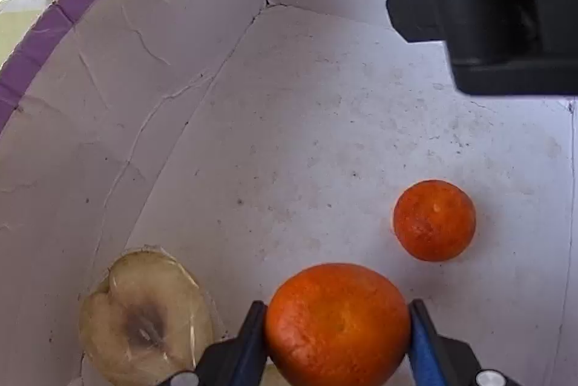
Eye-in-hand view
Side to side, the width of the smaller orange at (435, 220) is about 38 millimeters.
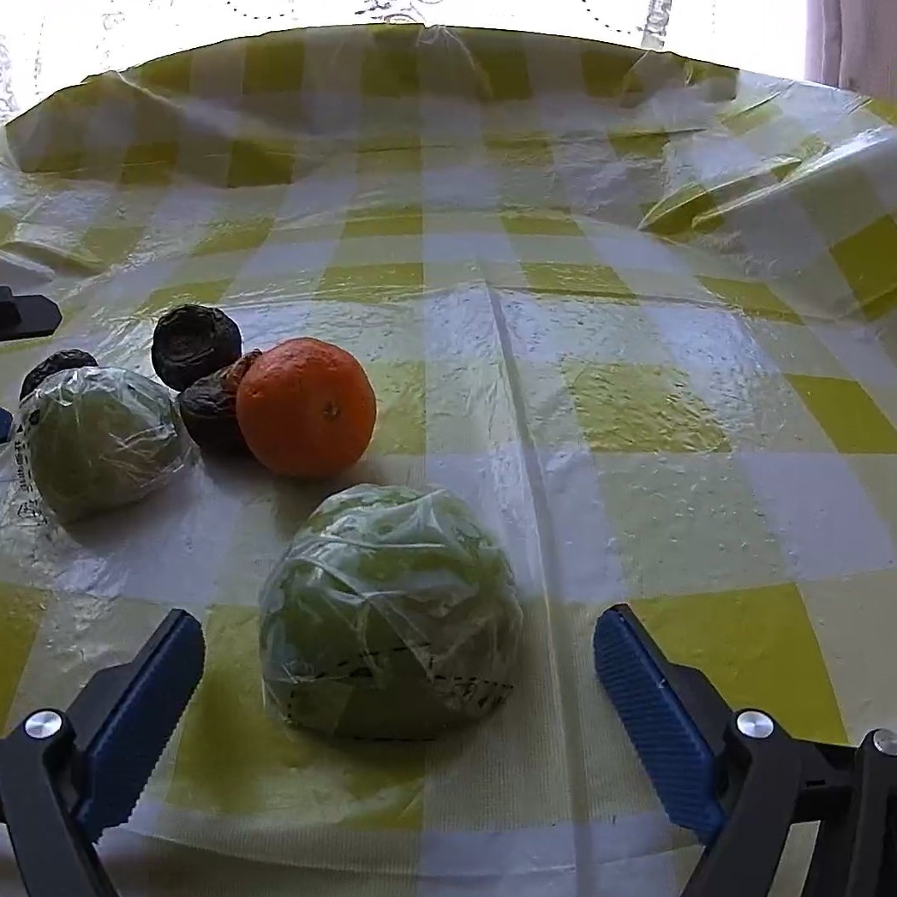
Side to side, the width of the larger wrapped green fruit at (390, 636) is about 57 millimeters.
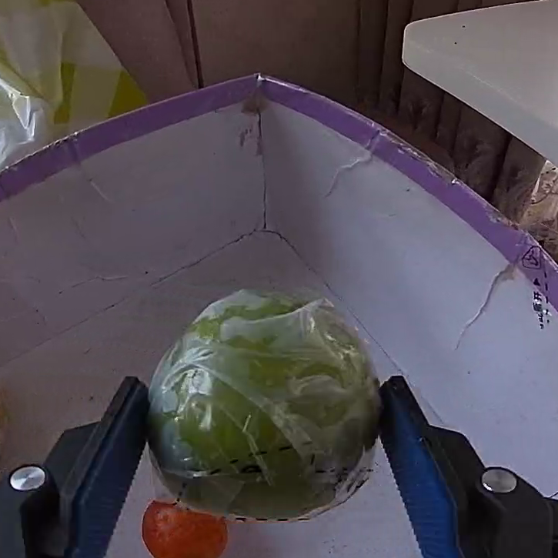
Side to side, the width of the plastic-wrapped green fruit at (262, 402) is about 54 millimeters.
